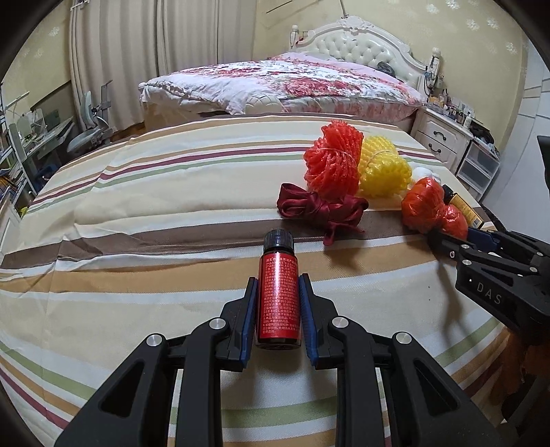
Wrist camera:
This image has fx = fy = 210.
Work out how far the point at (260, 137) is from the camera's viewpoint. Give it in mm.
The camera is 274 mm from the point at (260, 137).
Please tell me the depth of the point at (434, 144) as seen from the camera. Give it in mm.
About 1297 mm from the camera.
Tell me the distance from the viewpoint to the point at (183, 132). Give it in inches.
Around 11.5 in.
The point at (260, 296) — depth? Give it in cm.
Roughly 10.7 cm from the viewpoint.
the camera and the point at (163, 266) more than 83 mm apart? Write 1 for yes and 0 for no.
1
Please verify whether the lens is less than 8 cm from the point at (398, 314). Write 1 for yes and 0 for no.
0
